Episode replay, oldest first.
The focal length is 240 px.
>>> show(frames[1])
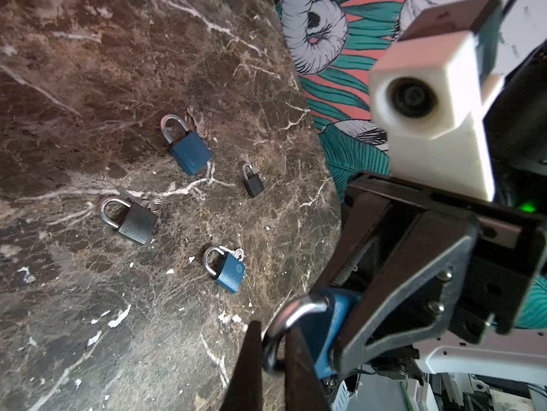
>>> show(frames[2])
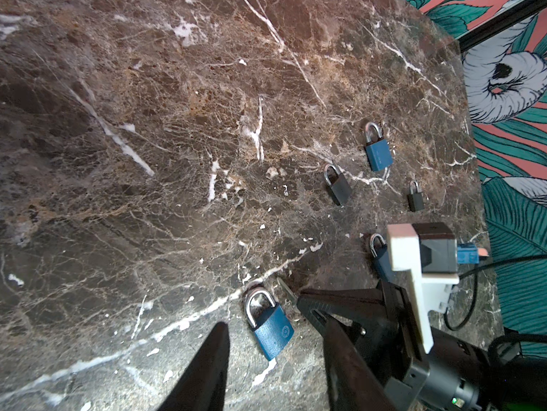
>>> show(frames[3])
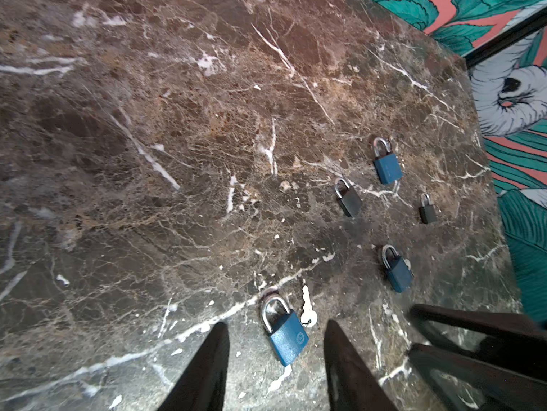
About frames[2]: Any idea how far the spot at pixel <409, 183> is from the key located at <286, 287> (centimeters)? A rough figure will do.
30 cm
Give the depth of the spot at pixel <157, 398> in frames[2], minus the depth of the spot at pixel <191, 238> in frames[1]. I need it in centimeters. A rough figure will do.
-10 cm
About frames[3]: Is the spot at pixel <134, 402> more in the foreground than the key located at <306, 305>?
Yes
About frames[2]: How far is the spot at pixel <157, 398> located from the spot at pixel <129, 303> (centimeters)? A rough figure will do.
7 cm
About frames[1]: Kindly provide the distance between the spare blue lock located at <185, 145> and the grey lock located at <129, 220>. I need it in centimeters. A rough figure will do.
11 cm
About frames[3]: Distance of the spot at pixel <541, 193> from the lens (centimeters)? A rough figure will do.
58 cm
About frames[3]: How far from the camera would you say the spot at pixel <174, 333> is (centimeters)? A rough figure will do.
22 cm
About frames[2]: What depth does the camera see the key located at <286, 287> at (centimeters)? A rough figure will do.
27 cm
